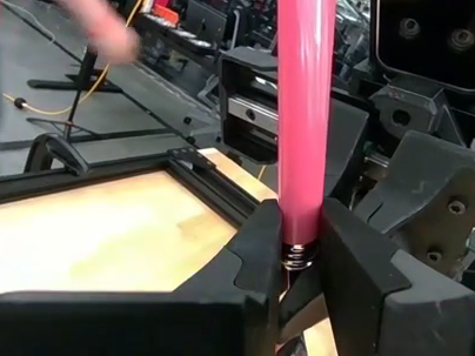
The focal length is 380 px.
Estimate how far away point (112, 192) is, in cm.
47.5
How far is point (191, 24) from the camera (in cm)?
227.6
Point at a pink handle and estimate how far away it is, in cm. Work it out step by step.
Location: (310, 55)
Edge pixels: (279, 88), (329, 88)
Apparent span = 329 - 279 = 50 px
Actual span ≈ 1.1 cm
Distance from the camera = focal length * actual span / apparent span = 380 * 1.1 / 50 = 8.4 cm
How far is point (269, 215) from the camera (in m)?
0.091
